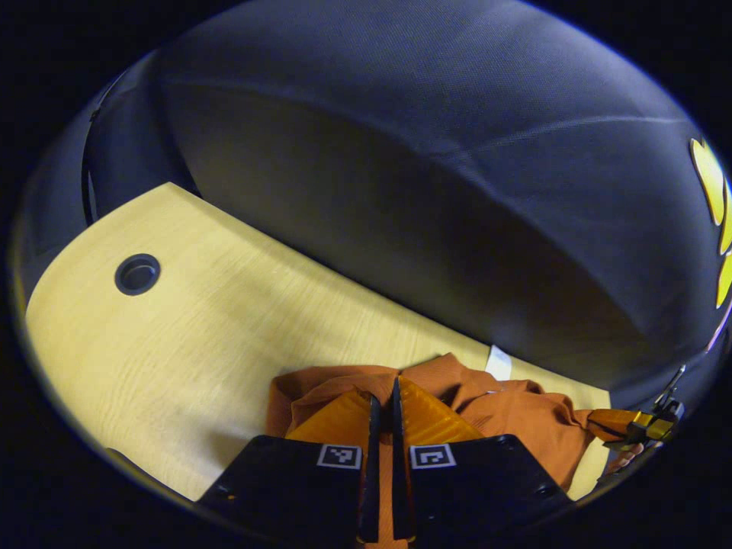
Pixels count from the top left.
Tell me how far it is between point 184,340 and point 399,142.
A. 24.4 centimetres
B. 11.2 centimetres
A. 24.4 centimetres
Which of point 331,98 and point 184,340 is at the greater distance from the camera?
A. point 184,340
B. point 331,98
A. point 184,340
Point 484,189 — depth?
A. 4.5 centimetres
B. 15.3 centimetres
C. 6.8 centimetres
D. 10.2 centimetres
D. 10.2 centimetres
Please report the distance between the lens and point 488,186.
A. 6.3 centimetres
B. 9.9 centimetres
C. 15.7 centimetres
B. 9.9 centimetres
